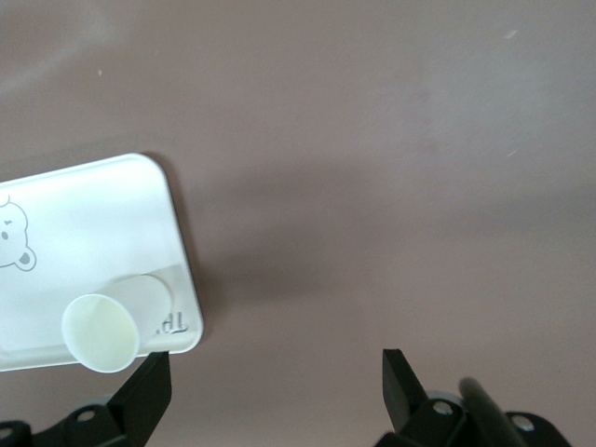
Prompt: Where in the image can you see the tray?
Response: (84, 223)

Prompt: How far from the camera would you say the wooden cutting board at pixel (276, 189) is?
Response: There isn't a wooden cutting board in this view.

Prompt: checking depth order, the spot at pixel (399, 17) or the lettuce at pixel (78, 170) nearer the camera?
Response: I don't see any lettuce in this image.

